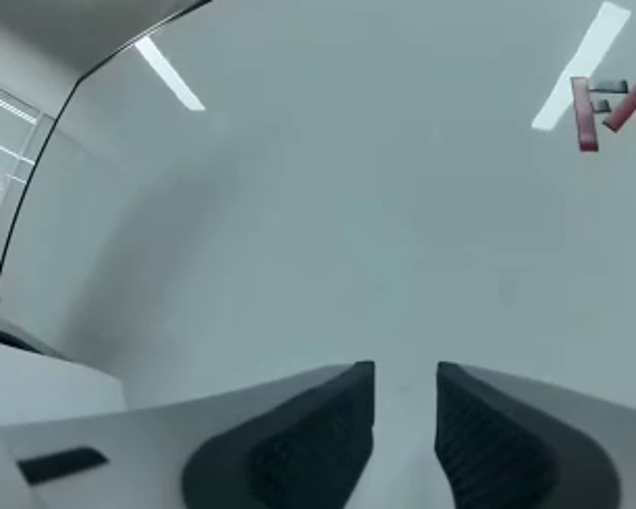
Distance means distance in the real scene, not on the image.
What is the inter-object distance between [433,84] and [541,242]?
0.426 feet

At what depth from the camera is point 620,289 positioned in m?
0.105

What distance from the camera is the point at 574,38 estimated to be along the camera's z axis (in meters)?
0.136

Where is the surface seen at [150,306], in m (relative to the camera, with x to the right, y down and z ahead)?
(-0.138, 0.044, 0.259)

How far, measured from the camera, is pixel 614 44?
0.121 metres

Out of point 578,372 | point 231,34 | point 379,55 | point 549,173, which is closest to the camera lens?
point 578,372

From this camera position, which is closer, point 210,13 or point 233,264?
point 233,264

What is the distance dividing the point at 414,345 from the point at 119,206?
0.336 metres

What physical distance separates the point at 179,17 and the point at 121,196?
0.382 meters

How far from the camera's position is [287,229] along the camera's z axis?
0.208 m

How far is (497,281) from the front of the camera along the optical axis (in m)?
0.137

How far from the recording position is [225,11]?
38.3cm

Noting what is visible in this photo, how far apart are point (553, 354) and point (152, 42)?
27.60 inches

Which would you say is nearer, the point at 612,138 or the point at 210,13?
the point at 612,138

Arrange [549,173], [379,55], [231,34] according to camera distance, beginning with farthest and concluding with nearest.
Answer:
[231,34] → [379,55] → [549,173]

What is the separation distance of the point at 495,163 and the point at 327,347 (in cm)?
14.0

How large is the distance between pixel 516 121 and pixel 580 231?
77 millimetres

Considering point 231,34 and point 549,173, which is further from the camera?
point 231,34

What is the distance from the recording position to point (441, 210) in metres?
0.160

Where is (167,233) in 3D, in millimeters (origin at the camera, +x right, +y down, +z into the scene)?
(-131, -15, 272)

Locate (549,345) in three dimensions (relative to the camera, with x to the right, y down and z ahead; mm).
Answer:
(104, 47, 118)

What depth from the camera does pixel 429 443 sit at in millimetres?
136

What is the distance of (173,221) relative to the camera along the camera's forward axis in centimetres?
27.2
